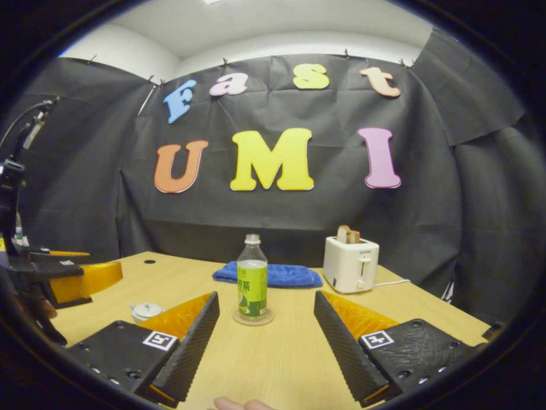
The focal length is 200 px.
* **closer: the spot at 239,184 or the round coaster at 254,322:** the round coaster at 254,322
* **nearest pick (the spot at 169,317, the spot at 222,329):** the spot at 169,317
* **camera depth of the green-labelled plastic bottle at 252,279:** 33.0 cm
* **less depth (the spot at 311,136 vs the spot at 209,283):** the spot at 209,283
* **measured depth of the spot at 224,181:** 82.9 cm
